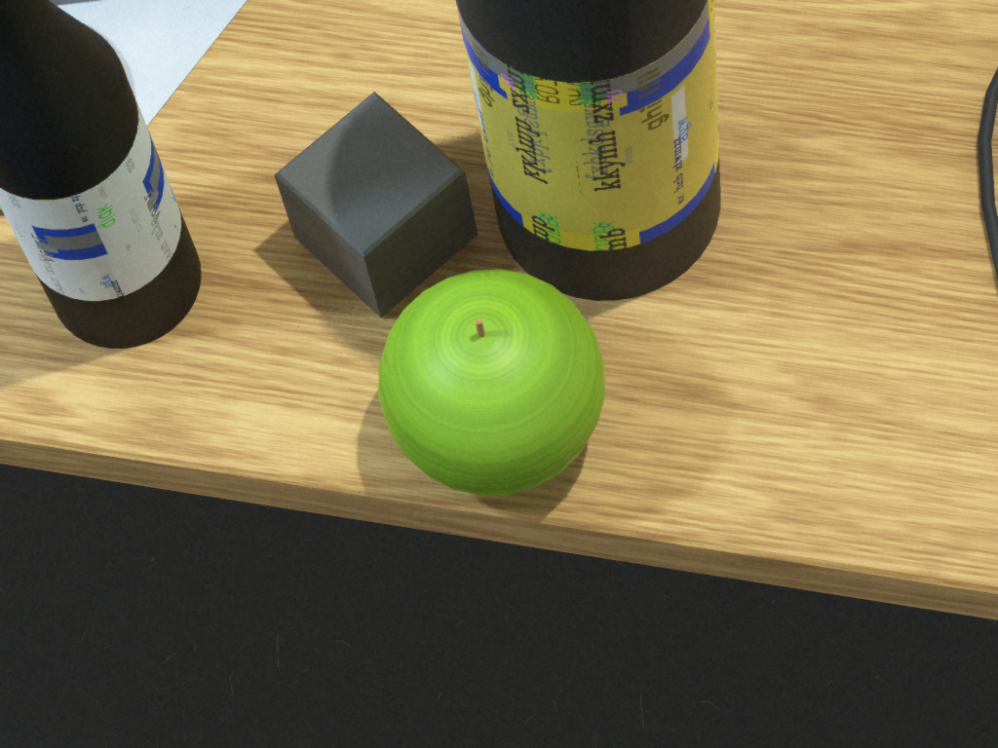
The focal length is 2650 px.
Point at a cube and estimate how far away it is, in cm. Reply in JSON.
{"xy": [377, 204], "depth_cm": 98.6}
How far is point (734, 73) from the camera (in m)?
1.057
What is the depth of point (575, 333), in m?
0.942
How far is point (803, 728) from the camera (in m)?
1.680
